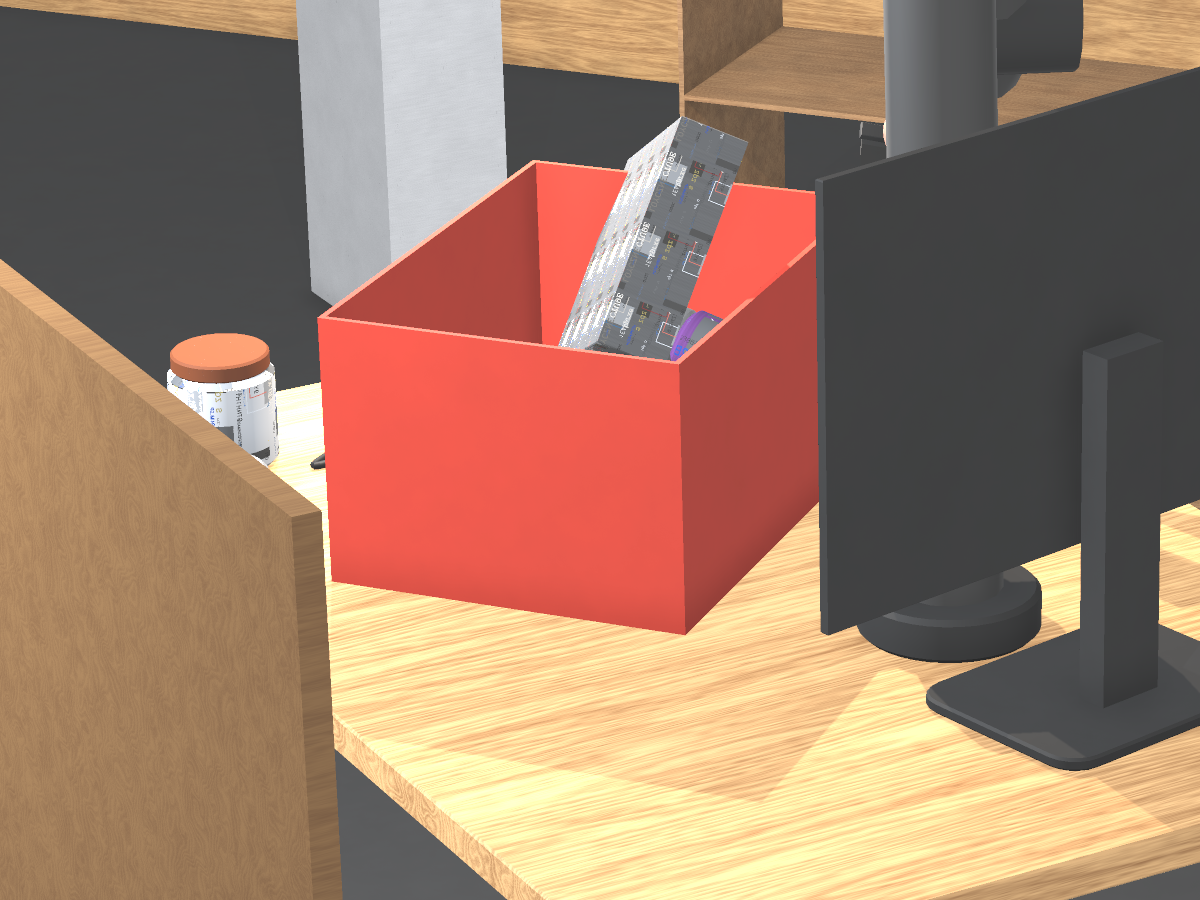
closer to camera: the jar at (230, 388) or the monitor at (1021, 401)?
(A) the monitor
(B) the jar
A
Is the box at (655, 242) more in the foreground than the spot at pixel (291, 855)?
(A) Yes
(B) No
B
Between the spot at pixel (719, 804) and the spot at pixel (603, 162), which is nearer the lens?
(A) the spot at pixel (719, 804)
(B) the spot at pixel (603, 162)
A
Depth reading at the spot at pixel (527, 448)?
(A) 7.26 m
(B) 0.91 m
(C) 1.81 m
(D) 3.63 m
D
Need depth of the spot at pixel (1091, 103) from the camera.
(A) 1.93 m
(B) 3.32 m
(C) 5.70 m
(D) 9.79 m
B
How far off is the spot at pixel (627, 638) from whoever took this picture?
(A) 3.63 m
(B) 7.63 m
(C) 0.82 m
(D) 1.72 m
A
